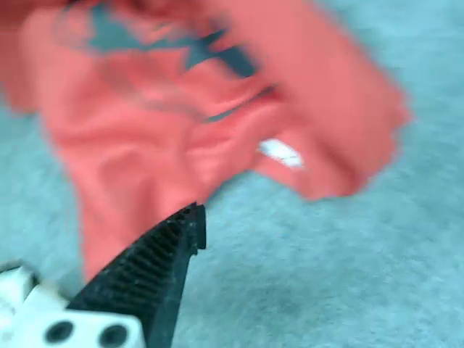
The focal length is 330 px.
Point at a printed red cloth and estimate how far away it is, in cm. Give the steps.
Location: (182, 123)
Endpoints: (49, 138), (352, 40)
Apparent size = sqrt((352 - 49)^2 + (138 - 40)^2) = 318 px
Actual size: about 20.9 cm
Distance from the camera = focal length * actual size / apparent size = 330 * 20.9 / 318 = 21.7 cm
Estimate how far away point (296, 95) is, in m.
0.223
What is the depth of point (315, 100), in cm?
22.5
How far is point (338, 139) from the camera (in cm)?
23.5
